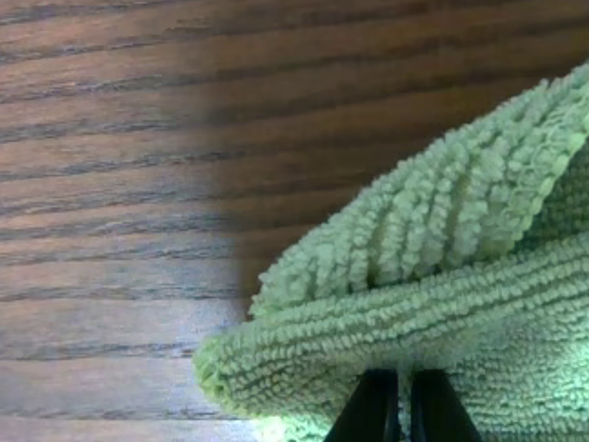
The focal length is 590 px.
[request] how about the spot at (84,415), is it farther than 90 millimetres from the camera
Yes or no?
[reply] yes
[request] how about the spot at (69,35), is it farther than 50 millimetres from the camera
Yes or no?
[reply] yes
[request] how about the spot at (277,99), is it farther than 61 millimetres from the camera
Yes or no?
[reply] yes
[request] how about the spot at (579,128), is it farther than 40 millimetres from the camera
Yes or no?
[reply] yes
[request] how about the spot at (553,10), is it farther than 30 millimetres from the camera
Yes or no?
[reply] yes
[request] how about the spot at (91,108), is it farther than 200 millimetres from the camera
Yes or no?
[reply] no
